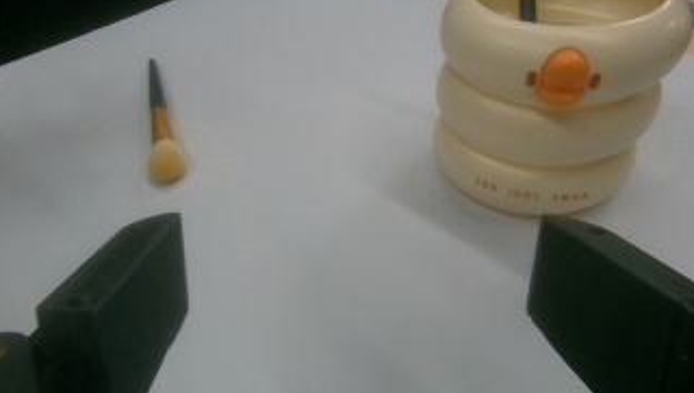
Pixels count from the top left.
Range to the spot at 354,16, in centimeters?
46.1 centimeters

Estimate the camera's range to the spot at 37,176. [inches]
12.2 inches

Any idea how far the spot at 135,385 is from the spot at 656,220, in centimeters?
25.9 centimeters

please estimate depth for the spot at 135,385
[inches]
2.8 inches

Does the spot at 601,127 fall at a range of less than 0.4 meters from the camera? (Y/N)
Y

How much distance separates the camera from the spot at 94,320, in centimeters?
6.0 centimeters

